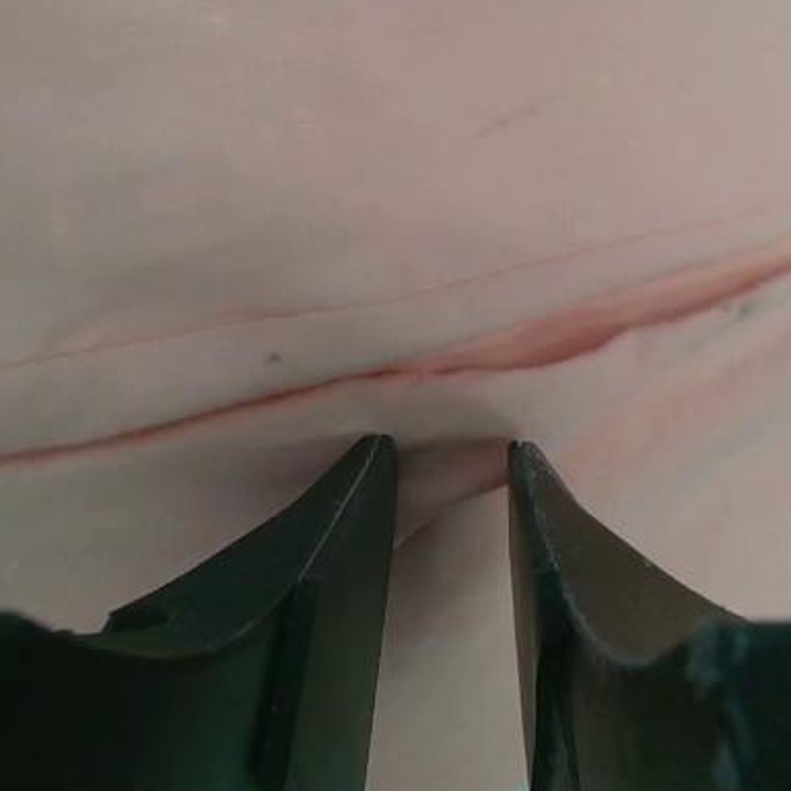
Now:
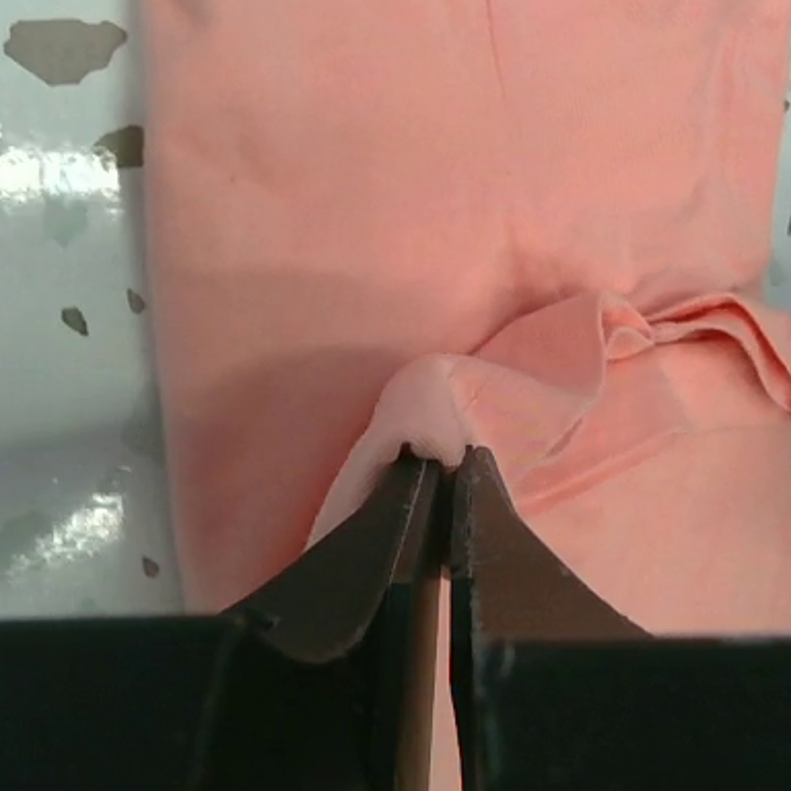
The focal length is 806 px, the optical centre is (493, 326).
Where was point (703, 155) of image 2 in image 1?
out of view
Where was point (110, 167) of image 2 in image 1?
out of view
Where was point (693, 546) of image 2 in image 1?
out of view
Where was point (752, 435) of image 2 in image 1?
out of view
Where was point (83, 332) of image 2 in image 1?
out of view
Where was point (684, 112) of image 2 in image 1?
out of view
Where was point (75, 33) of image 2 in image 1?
out of view
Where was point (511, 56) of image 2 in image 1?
out of view
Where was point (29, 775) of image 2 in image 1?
on the gripper
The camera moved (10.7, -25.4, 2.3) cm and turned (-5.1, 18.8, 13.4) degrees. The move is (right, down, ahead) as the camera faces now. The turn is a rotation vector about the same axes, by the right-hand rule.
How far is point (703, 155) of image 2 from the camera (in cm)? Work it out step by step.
Match in image 1: out of view, so can't triangulate
Estimated depth ≈ 26.8 cm
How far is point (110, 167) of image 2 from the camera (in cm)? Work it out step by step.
Match in image 1: out of view, so can't triangulate
Estimated depth ≈ 15.5 cm
